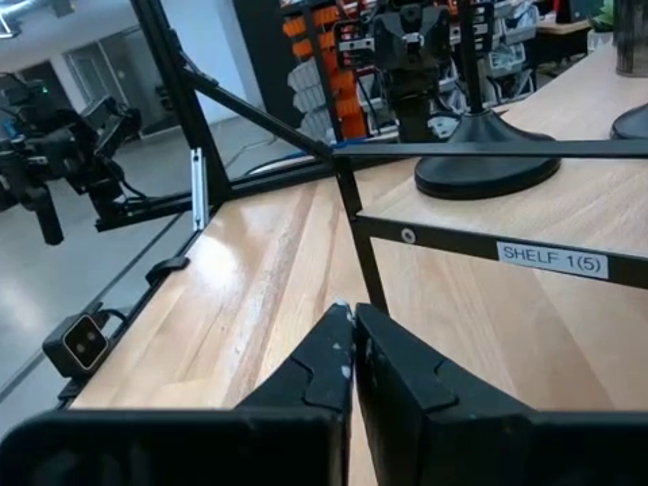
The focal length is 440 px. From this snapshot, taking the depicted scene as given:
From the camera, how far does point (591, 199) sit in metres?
0.168

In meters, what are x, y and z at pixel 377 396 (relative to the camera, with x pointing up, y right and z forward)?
(-0.027, 0.009, 0.078)

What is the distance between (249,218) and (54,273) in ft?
11.113

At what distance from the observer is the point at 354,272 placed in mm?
460

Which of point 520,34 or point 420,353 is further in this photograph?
point 520,34

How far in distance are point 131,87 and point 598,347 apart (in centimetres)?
516.3

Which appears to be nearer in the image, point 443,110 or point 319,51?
point 443,110

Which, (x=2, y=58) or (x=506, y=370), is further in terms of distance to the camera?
(x=2, y=58)

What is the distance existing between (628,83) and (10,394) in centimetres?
260.3

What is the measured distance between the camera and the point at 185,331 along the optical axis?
446mm

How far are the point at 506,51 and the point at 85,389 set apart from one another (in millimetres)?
2367

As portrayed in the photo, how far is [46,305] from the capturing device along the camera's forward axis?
287.8 centimetres

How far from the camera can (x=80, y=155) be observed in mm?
780

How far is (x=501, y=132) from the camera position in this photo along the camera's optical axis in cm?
20.1

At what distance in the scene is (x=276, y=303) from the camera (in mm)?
448

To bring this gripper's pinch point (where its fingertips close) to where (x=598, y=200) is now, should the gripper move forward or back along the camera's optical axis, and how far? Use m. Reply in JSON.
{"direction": "forward", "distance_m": 0.057}

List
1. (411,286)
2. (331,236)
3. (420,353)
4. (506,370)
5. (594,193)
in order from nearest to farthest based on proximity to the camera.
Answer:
1. (420,353)
2. (594,193)
3. (506,370)
4. (411,286)
5. (331,236)

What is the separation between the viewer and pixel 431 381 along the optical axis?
2.58 inches

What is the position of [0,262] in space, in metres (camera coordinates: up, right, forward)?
(-0.181, -2.990, 3.866)

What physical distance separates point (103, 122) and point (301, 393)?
89.6cm

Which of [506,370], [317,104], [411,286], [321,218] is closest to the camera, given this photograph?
[506,370]

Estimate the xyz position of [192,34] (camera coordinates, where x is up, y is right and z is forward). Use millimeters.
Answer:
(2078, -1316, 4285)

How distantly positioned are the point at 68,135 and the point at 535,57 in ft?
7.653

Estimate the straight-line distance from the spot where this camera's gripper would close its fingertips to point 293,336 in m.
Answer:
0.288

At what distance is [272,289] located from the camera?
1.563 ft

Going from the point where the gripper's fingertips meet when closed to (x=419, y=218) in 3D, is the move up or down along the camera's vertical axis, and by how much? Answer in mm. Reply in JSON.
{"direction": "up", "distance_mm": 30}

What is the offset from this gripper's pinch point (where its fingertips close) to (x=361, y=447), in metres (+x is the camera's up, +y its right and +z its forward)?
(-0.107, 0.017, 0.160)
